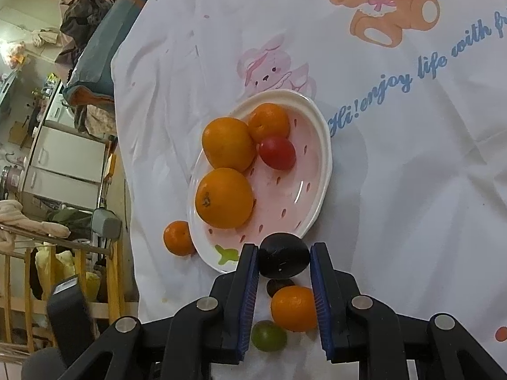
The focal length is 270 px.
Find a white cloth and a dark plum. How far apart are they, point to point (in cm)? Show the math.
White cloth: pixel (473, 153), depth ≈ 16.3 cm
Dark plum: pixel (284, 255), depth ≈ 12.2 cm
Gap across the image ≈ 14.7 cm
Depth gap = 16.3 - 12.2 = 4.1 cm
Distance = √(gap across the image² + depth gap²) = √(14.7² + 4.1²) = 15.3 cm
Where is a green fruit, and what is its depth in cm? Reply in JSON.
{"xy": [268, 334], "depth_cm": 21.5}
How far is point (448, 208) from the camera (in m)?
0.168
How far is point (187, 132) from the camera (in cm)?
38.5
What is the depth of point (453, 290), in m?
0.146
